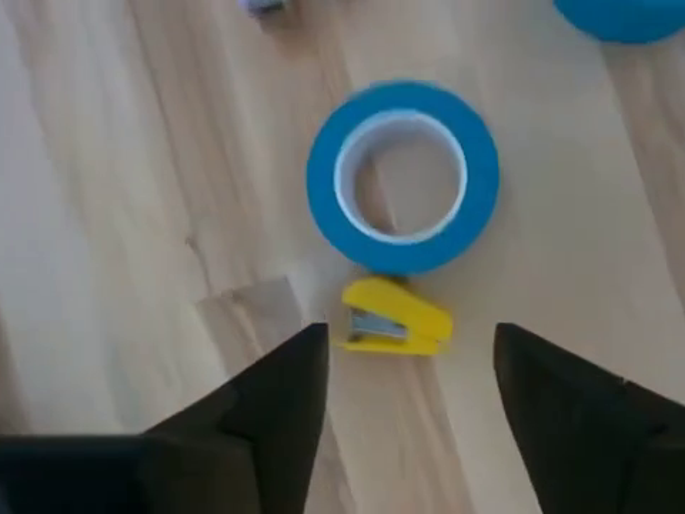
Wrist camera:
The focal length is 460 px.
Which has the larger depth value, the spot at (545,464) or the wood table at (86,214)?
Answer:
the wood table at (86,214)
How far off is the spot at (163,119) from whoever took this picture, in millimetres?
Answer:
190 mm
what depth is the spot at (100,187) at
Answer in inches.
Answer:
7.7 in
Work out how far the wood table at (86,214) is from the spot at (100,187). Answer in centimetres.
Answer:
1.3 cm
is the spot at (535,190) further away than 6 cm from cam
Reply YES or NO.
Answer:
YES
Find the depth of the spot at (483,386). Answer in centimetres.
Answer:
16.2 cm
